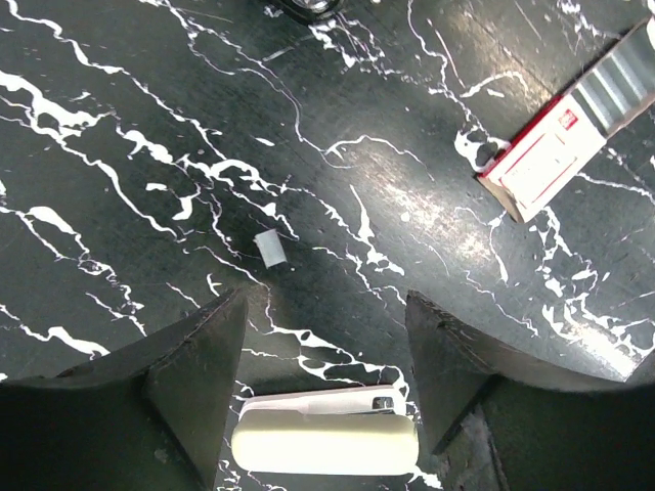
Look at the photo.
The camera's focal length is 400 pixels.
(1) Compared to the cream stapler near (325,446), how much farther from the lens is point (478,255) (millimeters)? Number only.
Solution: 39
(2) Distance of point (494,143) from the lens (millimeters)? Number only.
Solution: 243
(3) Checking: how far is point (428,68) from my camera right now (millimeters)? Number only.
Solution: 233
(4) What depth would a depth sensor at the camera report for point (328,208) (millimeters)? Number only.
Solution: 242
